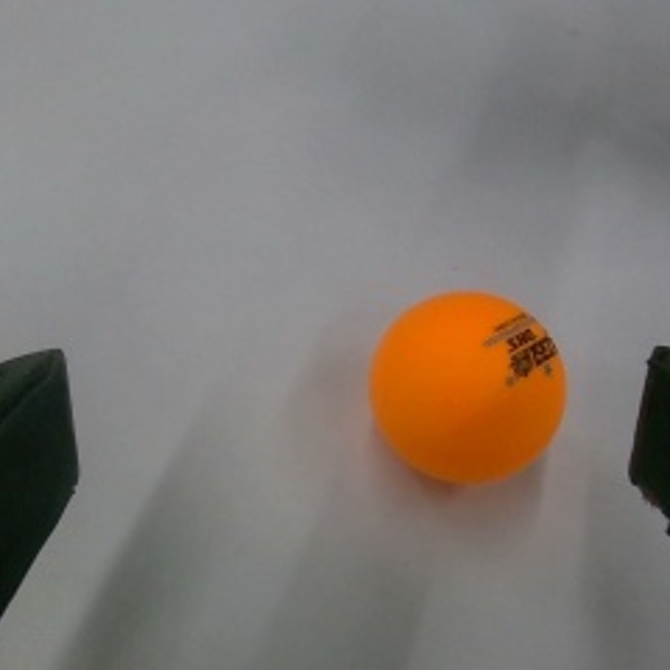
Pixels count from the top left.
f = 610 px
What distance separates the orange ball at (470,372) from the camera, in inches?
4.4 in.
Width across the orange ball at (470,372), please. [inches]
1.5 in.
